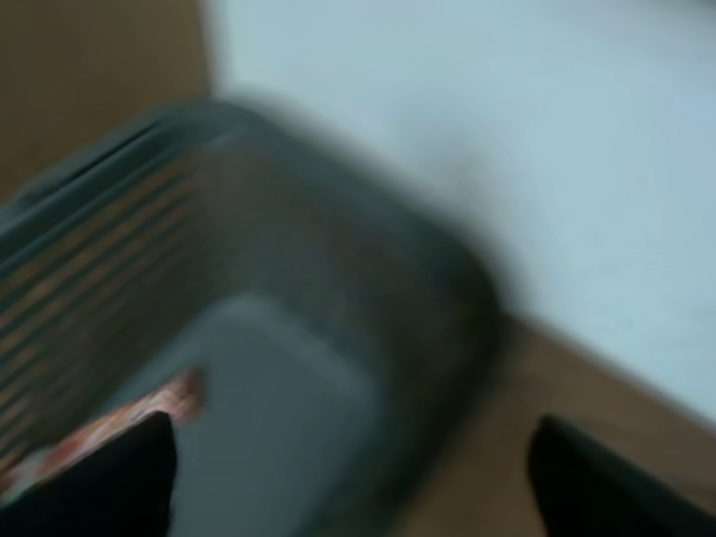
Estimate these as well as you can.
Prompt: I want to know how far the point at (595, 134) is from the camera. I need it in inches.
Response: 15.6 in

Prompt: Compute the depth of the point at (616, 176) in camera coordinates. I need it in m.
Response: 0.409 m

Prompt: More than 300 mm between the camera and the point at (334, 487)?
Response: yes

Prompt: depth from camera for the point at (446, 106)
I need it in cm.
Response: 46.3 cm

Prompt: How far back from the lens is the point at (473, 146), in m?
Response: 0.476 m

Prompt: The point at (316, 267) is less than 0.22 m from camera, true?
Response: no

